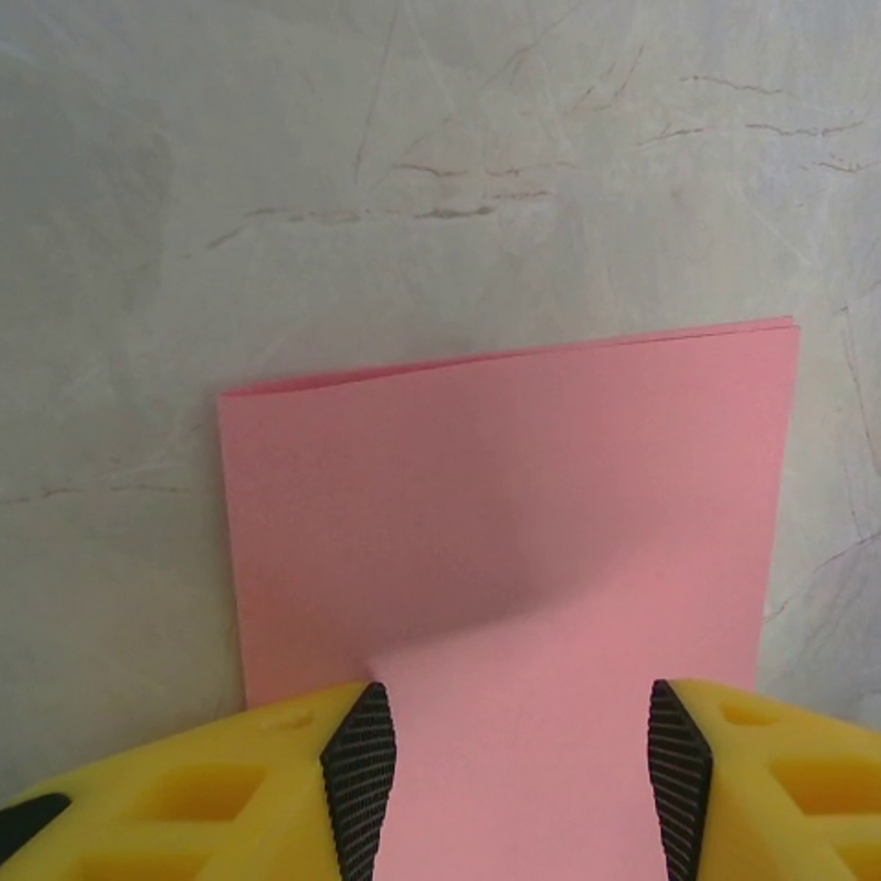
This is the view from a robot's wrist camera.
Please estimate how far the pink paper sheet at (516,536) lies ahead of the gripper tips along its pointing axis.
Approximately 1.5 cm.
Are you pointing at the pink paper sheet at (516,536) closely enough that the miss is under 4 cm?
Yes
